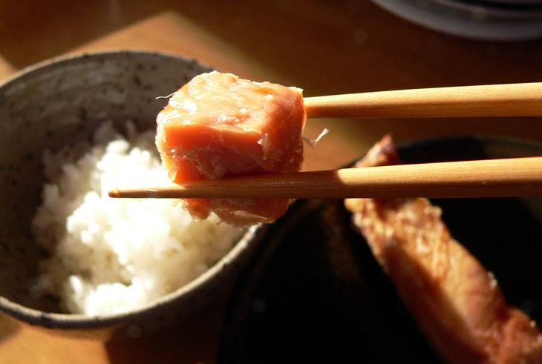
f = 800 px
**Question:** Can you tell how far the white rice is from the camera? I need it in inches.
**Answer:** 12.0

